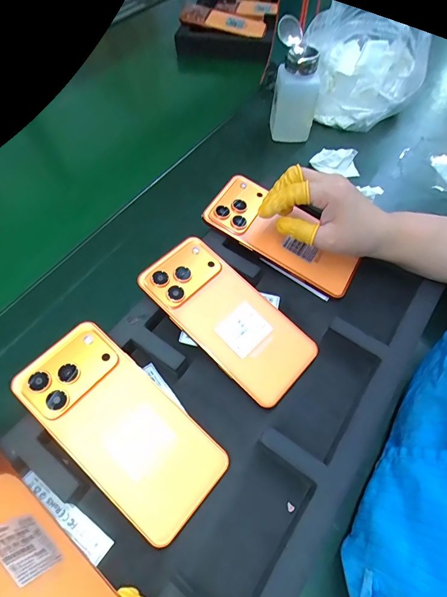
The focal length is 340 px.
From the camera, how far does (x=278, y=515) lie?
25.3 cm

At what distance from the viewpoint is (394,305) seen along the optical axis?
336 mm

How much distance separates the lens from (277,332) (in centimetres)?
30.9

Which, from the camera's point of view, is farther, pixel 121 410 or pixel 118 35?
pixel 118 35

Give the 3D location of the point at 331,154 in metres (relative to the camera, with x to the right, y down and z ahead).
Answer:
(0.138, -0.184, 0.440)

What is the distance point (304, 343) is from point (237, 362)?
0.213 ft

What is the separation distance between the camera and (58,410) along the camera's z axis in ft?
0.835

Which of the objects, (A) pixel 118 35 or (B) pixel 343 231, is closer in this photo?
(B) pixel 343 231

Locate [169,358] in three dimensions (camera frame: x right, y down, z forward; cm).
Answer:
(-4.5, 5.0, 28.7)

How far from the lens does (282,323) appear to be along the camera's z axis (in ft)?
1.026

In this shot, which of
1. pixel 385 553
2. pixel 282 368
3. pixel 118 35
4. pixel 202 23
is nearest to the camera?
pixel 385 553

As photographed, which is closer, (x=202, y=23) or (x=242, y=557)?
(x=242, y=557)

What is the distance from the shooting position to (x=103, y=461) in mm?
249

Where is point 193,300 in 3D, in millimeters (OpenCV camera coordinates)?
(-27, 1, 307)

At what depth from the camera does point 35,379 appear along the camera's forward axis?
0.852 ft

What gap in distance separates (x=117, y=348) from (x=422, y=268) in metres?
0.283

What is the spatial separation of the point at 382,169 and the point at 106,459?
48.0 cm

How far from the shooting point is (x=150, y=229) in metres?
0.397

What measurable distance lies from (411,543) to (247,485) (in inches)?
4.43

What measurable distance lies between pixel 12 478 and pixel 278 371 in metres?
0.206

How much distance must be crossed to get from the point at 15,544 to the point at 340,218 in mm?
313

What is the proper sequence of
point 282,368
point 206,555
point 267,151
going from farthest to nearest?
point 267,151 > point 282,368 > point 206,555

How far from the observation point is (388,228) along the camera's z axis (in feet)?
0.995
